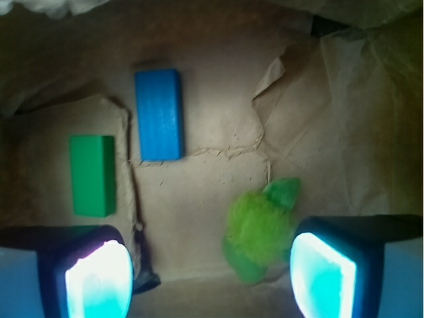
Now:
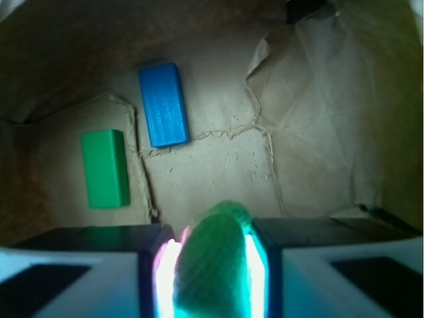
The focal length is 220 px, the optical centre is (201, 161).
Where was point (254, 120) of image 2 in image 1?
[256, 143]
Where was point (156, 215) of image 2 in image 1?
[140, 229]
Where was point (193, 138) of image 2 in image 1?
[188, 153]
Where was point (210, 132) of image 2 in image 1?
[206, 149]
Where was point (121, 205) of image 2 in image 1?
[105, 215]
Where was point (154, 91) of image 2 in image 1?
[149, 99]
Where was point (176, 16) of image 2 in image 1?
[181, 17]
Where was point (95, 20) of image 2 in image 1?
[84, 18]
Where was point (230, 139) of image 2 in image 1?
[228, 160]
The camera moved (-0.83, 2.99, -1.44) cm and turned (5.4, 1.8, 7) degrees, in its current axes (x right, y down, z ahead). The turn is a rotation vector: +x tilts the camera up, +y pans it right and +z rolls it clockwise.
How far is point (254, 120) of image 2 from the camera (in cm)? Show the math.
Match in image 1: (256, 143)
Lens distortion: small
Without the rotation = (256, 143) rotated by (-5.4, -1.8, -7) degrees = (247, 158)
Parallax in y = 158 - 120 = 38 px
Pixels from centre = 158 - 161 = -3 px
Depth = (focal length * move down - pixels from centre * move ahead) / parallax = (220 * 2.99 - (-3) * (-1.44)) / 38 = (657.8 - 4.32) / 38 = 653.48 / 38 = 17.2 cm
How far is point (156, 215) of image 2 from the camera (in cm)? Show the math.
Match in image 1: (140, 229)
Lens distortion: small
Without the rotation = (140, 229) rotated by (-5.4, -1.8, -7) degrees = (141, 261)
Parallax in y = 261 - 215 = 46 px
Pixels from centre = 261 - 161 = 100 px
Depth = (focal length * move down - pixels from centre * move ahead) / parallax = (220 * 2.99 - 100 * (-1.44)) / 46 = (657.8 - (-144)) / 46 = 801.8 / 46 = 17.4 cm
